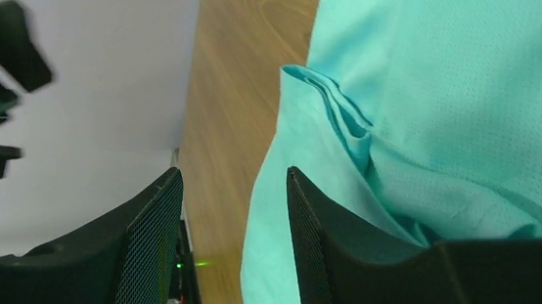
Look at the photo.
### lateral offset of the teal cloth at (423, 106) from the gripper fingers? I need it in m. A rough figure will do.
0.07 m to the right

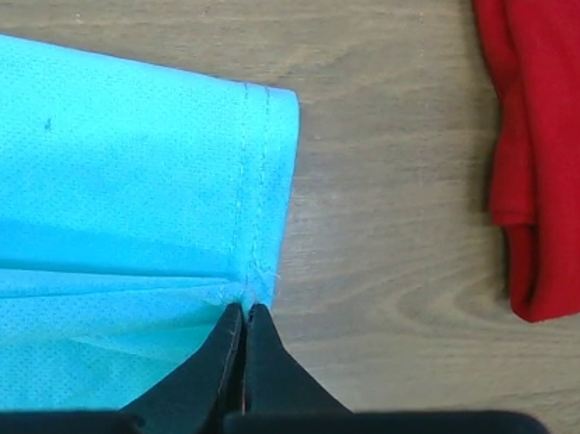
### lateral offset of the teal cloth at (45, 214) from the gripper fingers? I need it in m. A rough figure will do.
0.06 m to the left

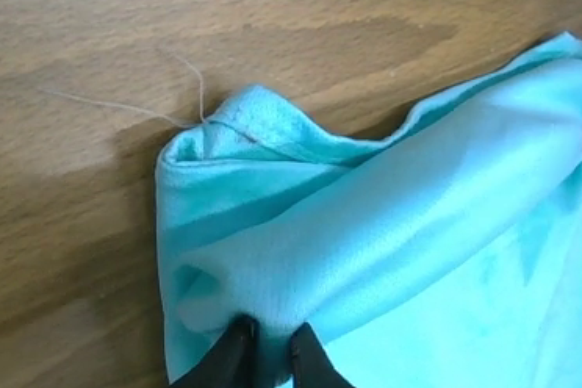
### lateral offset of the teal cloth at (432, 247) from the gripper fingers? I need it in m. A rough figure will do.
0.05 m to the right

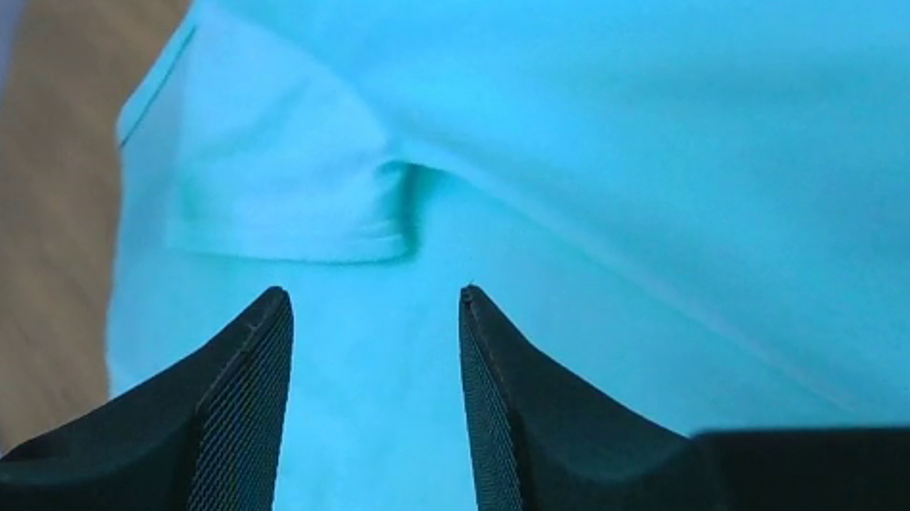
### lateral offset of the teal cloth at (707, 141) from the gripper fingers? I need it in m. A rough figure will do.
0.10 m to the right

